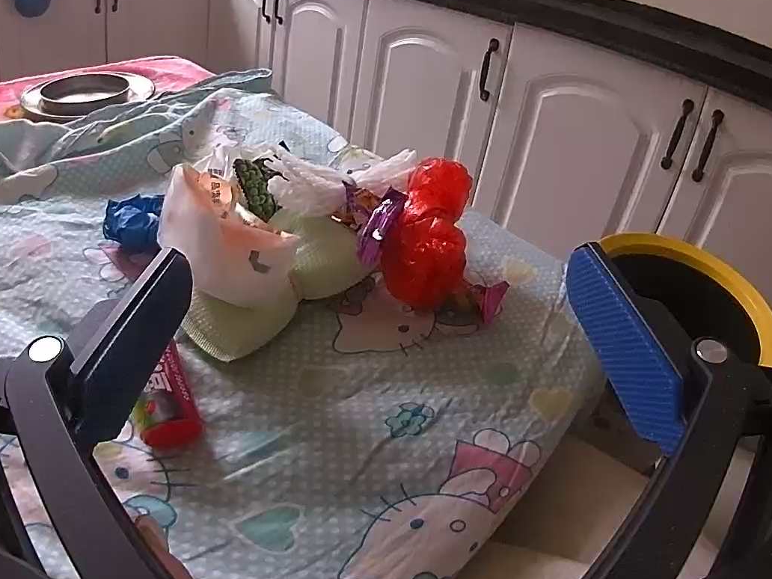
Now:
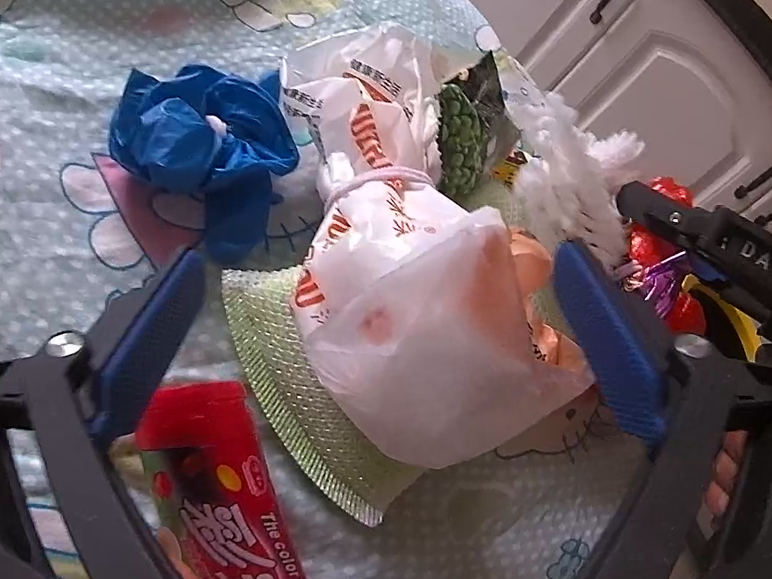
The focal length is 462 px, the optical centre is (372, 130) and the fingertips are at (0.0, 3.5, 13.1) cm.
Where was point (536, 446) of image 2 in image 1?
[373, 347]
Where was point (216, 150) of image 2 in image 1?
[150, 223]
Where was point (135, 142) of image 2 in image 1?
[112, 223]
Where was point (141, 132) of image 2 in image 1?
[114, 219]
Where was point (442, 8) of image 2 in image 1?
[303, 137]
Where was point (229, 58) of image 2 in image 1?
[160, 193]
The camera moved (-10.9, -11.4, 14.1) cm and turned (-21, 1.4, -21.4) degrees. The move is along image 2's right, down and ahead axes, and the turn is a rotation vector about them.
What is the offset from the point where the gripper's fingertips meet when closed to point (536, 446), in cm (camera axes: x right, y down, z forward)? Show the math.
In image 1: (373, 347)
Lens distortion: too large to triangulate
Depth: about 15.5 cm
Right of the camera: about 7.0 cm
Down from the camera: about 13.6 cm
From the fingertips = (right, down, depth) - fingertips = (7.0, 13.6, 15.5) - (0.0, 3.5, 13.1) = (7.0, 10.1, 2.4) cm
Between the fingers? no
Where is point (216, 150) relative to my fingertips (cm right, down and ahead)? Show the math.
In image 1: (150, 223)
Lens distortion: significant, but it mostly cancels in the depth
With the camera's turn undone = (150, 223) rotated by (21, -1.4, 21.4) degrees = (143, -38)
Shift in y = -38 - 150 = -188 px
Pixels from centre = -38 - 130 = -168 px
Depth = (focal length * move down - pixels from centre * move ahead) / shift = (462 * (-11.4) - (-168) * 14.1) / (-188) = (-5266.8 - (-2368.8)) / (-188) = -2898 / (-188) = 15.4 cm
Right of the camera: about -5.4 cm
Down from the camera: about 0.7 cm
From the fingertips = (right, down, depth) - fingertips = (-5.4, 0.7, 15.4) - (0.0, 3.5, 13.1) = (-5.4, -2.8, 2.3) cm
Between the fingers? no
